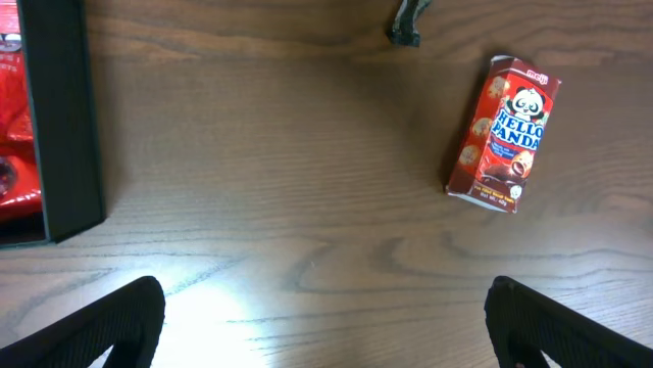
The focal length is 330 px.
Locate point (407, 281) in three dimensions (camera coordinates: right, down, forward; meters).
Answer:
(0.090, 0.106, 0.352)

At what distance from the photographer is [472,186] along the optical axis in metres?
0.316

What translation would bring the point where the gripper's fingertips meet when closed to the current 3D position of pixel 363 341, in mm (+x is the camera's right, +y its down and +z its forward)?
(42, 131, 248)

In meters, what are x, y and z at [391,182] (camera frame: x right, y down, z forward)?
(0.070, 0.000, 0.342)

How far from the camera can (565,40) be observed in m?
0.388

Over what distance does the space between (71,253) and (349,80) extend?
0.289m

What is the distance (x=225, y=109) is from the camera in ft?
0.980

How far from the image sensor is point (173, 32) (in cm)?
28.5

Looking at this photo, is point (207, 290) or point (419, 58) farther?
point (419, 58)

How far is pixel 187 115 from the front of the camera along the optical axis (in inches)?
11.46

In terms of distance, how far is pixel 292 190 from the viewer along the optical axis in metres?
0.317

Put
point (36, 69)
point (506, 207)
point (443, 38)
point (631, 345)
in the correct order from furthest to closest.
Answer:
point (443, 38) → point (506, 207) → point (36, 69) → point (631, 345)

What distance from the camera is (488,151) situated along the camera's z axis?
0.319 meters

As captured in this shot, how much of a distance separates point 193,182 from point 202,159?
22 millimetres

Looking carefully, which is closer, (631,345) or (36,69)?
(631,345)

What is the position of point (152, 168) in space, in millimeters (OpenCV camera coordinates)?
(-148, -12, 286)

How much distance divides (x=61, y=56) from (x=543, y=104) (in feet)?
1.342

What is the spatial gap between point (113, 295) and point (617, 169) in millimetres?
547

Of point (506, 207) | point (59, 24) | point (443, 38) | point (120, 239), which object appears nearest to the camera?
point (59, 24)

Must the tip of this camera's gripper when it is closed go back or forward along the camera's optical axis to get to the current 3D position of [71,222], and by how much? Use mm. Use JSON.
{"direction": "forward", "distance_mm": 129}

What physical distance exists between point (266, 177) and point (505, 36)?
30.7 centimetres

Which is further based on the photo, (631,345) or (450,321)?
(450,321)

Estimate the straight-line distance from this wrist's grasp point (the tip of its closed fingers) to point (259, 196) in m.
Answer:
0.224

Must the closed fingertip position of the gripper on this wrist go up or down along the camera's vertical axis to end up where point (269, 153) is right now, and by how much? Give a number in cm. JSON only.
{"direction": "up", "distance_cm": 6.1}

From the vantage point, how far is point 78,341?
6.4 centimetres

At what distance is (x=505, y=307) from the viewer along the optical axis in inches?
3.39

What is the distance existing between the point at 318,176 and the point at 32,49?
0.736 feet
